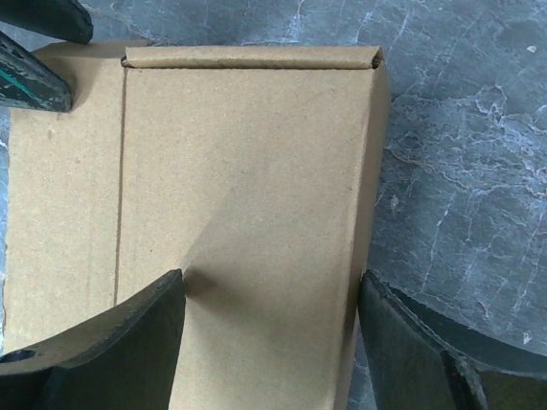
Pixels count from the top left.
Aligning the TCP with the cardboard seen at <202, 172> requires a shift to the left.
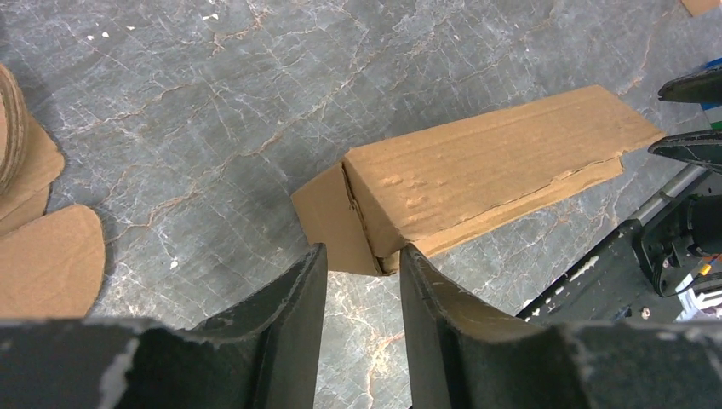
Aligning the TCP with the cardboard seen at <54, 249> requires a shift to the left.
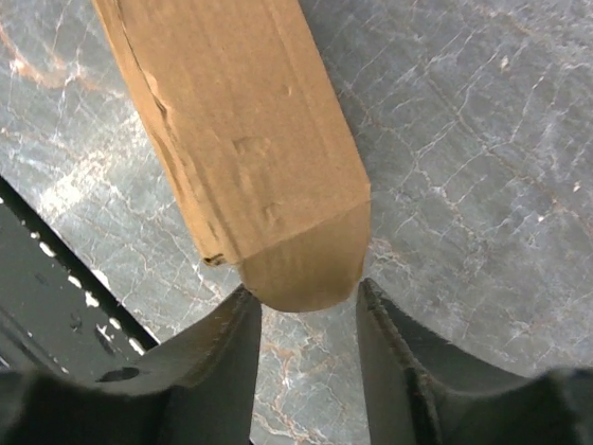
Aligning the TCP with the cardboard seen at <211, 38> requires a shift to the left.
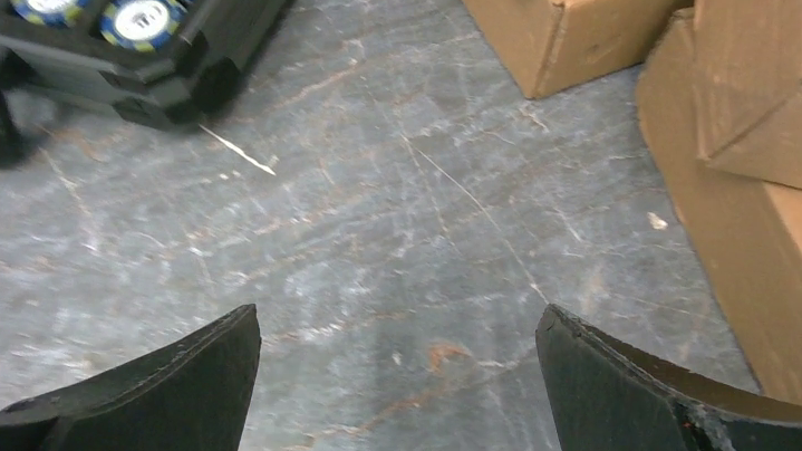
Aligning the TCP with the cardboard seen at <788, 40> requires a shift to the right.
